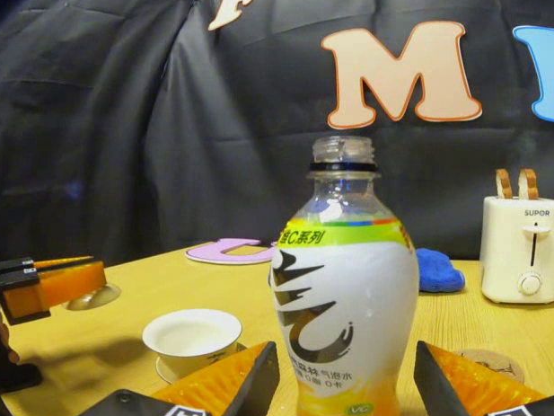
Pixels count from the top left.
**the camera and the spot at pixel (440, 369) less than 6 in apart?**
yes

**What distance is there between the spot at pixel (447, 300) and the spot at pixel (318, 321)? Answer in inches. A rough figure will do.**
Roughly 15 in in a straight line.

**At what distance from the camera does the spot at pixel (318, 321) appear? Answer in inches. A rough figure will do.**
The depth is 4 in.

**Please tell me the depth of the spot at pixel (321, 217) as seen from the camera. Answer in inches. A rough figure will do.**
About 4 in from the camera.

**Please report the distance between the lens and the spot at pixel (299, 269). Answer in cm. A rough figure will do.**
Somewhere near 11 cm.

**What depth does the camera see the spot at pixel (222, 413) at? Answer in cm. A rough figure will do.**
Estimated at 8 cm.

